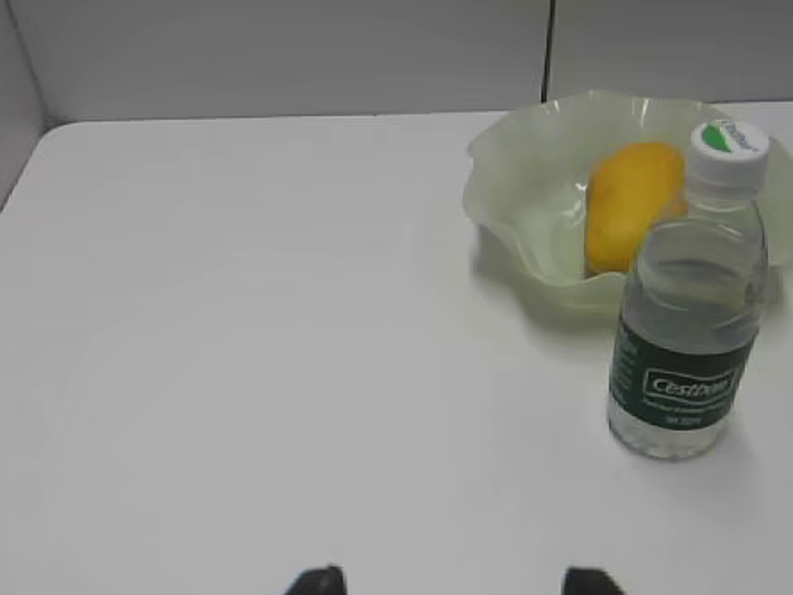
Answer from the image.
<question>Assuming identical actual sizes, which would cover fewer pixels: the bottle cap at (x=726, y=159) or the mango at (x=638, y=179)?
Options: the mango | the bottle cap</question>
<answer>the mango</answer>
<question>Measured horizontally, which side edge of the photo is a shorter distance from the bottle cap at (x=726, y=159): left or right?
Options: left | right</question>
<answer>right</answer>
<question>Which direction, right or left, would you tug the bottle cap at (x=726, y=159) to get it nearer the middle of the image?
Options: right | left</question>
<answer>left</answer>
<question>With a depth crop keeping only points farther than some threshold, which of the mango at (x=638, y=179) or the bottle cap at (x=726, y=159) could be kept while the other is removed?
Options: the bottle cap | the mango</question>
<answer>the mango</answer>
